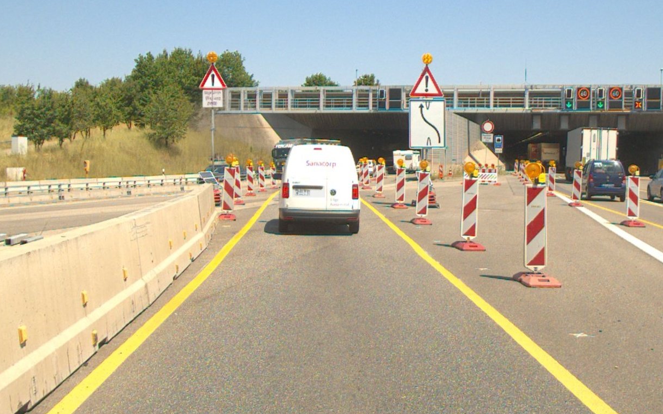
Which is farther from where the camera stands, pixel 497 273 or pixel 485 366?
pixel 497 273

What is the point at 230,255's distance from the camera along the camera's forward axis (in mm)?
14490

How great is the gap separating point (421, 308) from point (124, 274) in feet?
10.4

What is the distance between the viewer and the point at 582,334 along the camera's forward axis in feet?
26.9

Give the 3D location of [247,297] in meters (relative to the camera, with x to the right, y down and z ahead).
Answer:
(-0.96, 0.98, 10.15)

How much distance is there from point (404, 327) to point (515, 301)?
2.09m

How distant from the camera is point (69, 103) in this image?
77.8 metres

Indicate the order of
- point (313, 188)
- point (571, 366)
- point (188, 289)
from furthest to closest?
1. point (313, 188)
2. point (188, 289)
3. point (571, 366)

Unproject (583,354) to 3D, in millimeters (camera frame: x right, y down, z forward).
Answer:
(2074, 1154, 7282)

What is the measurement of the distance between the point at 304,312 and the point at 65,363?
10.8ft

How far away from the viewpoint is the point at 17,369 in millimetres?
5266

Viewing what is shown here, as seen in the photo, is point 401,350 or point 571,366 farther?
point 401,350

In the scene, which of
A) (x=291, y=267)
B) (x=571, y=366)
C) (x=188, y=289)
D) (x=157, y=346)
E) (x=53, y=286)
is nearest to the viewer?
(x=53, y=286)

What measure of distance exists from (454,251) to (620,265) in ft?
10.1

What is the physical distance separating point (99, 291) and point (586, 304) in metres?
5.42

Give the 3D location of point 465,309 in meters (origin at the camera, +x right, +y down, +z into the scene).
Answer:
(1.45, 1.05, 9.60)

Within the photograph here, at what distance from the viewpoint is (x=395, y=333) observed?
26.6 feet

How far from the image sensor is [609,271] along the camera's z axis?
42.9ft

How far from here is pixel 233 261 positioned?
1367cm

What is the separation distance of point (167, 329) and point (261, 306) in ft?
5.12

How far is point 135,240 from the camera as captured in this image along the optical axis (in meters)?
9.06

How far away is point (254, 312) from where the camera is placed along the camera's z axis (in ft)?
29.8

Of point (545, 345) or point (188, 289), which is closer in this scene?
point (545, 345)
